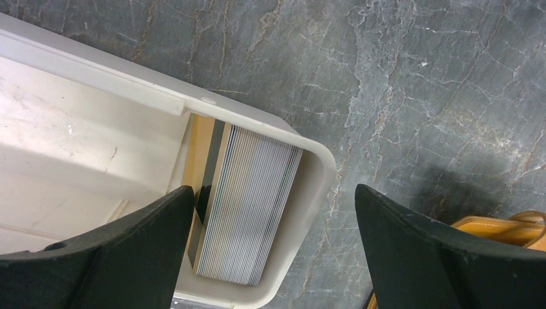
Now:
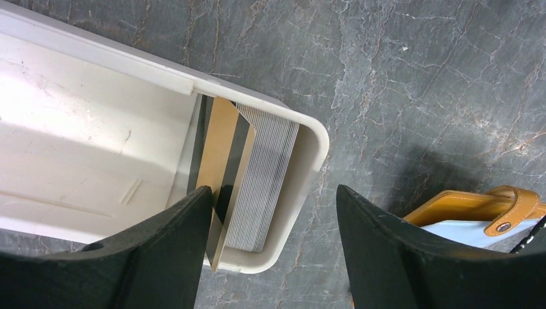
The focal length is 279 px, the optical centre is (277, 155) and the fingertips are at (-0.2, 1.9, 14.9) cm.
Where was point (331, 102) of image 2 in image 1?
[344, 120]
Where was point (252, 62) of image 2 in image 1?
[261, 78]
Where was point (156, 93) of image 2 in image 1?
[145, 110]
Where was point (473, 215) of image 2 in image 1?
[500, 240]
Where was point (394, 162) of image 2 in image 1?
[410, 183]
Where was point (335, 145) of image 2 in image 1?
[347, 166]
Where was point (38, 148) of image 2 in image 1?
[13, 165]
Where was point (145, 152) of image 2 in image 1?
[133, 171]
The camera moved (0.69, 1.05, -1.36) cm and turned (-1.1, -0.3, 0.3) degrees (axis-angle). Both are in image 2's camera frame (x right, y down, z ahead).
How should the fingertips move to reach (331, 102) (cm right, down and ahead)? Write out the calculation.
In image 1: (344, 120)
Lens distortion: small
Corrected for the turn = (344, 120) rotated by (1.1, 0.3, -0.3) degrees = (346, 114)
Parallax in x = 346 - 331 = 15 px
Pixels from centre = 346 - 277 = 69 px
Depth = (focal length * move right - pixels from centre * move ahead) / parallax = (279 * 0.69 - 69 * (-1.36)) / 15 = (192.51 - (-93.84)) / 15 = 286.35 / 15 = 19.1 cm
Right of the camera = (x - centre x) * depth / focal length = (331 - 277) * 19.1 / 279 = 3.7 cm
Down from the camera = (y - centre y) * depth / focal length = (102 - 155) * 19.1 / 279 = -3.6 cm
Offset = (right, down, depth) - fingertips = (3.7, -3.6, 19.1) - (-0.2, 1.9, 14.9) = (3.9, -5.5, 4.2) cm
Between the fingers? no
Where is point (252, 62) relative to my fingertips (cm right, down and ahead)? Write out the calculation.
In image 1: (261, 78)
Lens distortion: small
Corrected for the turn = (261, 78) rotated by (1.1, 0.3, -0.3) degrees = (262, 72)
Parallax in x = 262 - 252 = 10 px
Pixels from centre = 262 - 277 = -15 px
Depth = (focal length * move right - pixels from centre * move ahead) / parallax = (279 * 0.69 - (-15) * (-1.36)) / 10 = (192.51 - 20.4) / 10 = 172.11 / 10 = 17.2 cm
Right of the camera = (x - centre x) * depth / focal length = (252 - 277) * 17.2 / 279 = -1.5 cm
Down from the camera = (y - centre y) * depth / focal length = (62 - 155) * 17.2 / 279 = -5.7 cm
Offset = (right, down, depth) - fingertips = (-1.5, -5.7, 17.2) - (-0.2, 1.9, 14.9) = (-1.3, -7.6, 2.3) cm
Between the fingers? no
